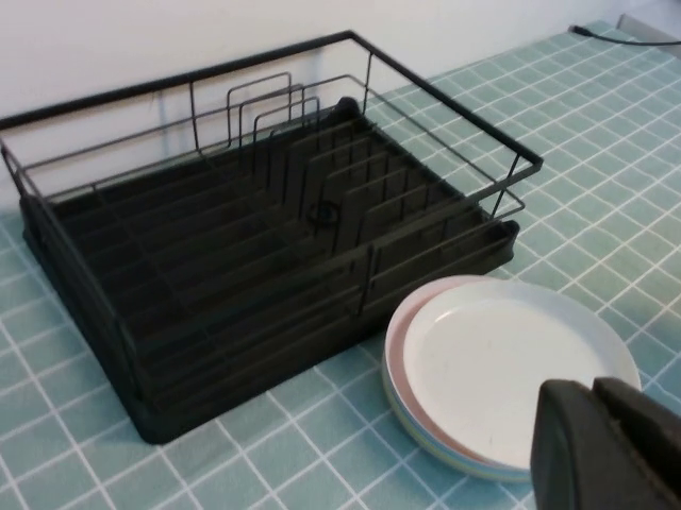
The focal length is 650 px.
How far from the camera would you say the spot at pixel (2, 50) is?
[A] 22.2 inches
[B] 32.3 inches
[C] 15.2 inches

[A] 22.2 inches

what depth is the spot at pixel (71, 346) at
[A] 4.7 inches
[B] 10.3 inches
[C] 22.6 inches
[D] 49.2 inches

[C] 22.6 inches

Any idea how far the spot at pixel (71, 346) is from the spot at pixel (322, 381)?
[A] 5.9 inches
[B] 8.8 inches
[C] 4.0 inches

[B] 8.8 inches

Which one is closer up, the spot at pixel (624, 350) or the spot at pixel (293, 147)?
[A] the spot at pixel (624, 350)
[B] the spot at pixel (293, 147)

[A] the spot at pixel (624, 350)

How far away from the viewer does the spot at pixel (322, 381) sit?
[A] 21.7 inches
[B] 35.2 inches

[A] 21.7 inches

